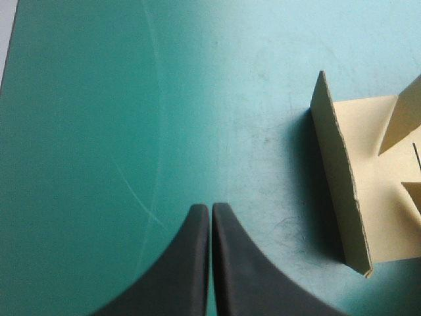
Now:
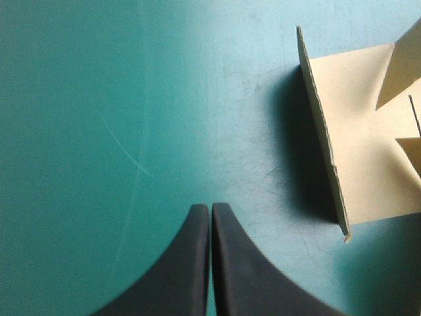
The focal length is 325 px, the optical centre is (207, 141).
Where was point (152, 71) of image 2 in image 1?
[167, 123]
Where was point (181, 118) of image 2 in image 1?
[192, 168]
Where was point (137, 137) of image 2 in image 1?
[150, 186]
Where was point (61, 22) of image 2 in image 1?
[86, 79]
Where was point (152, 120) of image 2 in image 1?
[165, 169]
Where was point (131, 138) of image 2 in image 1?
[144, 187]
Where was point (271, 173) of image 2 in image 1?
[280, 224]
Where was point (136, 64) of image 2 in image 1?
[152, 117]
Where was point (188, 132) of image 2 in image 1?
[199, 182]
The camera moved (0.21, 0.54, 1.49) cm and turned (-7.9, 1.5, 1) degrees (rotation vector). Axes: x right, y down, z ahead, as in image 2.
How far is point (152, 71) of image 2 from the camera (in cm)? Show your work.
Match in image 1: (167, 123)
Lens distortion: small
With the camera's turn undone = (167, 123) rotated by (7.9, -1.5, -1) degrees = (157, 78)
Disparity in y = 78 - 71 = 7 px, too small to triangulate
Depth ≈ 35.0 cm
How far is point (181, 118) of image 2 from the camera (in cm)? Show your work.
Match in image 1: (192, 168)
Lens distortion: small
With the camera's turn undone = (192, 168) rotated by (7.9, -1.5, -1) degrees = (184, 123)
Disparity in y = 123 - 118 = 5 px, too small to triangulate
Depth ≈ 34.4 cm
